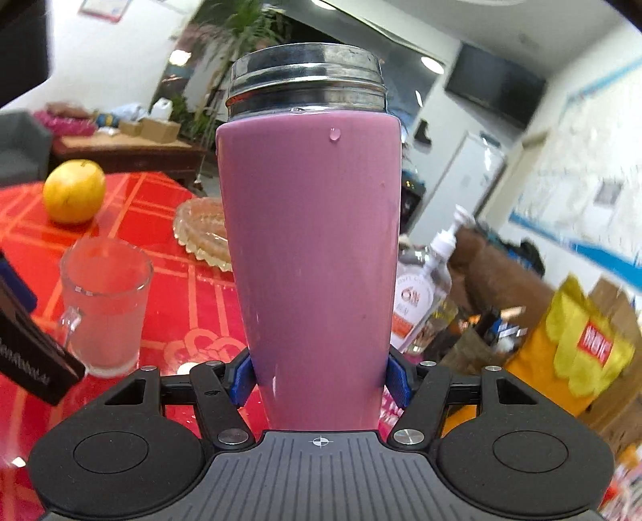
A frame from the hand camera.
Say how much deeper the spot at (466, 66) sits than the spot at (433, 392). Answer in centimeters. Digits only.
237

Say how much deeper the spot at (115, 84) sits than the spot at (250, 442). Answer in centimeters. Digits only.
153

Say how much deeper the spot at (536, 65) sits than the spot at (137, 219). Answer in centimeters. Digits only.
158

